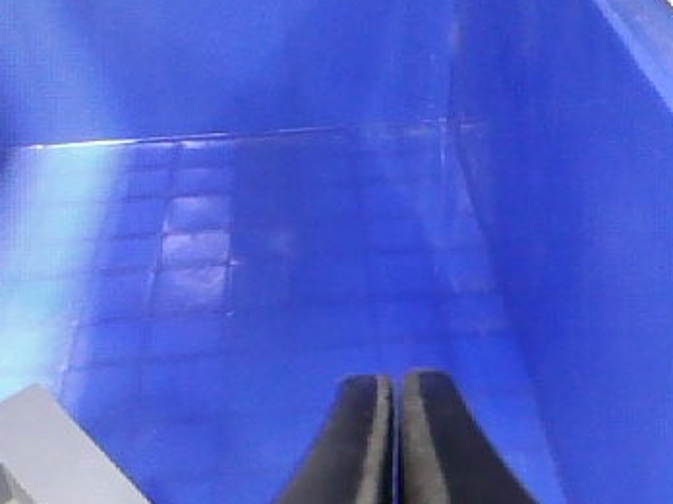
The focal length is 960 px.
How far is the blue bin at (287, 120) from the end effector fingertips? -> That's about 17.3 inches.
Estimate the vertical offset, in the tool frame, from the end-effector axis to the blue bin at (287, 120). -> Move the gripper 3.2 inches down.
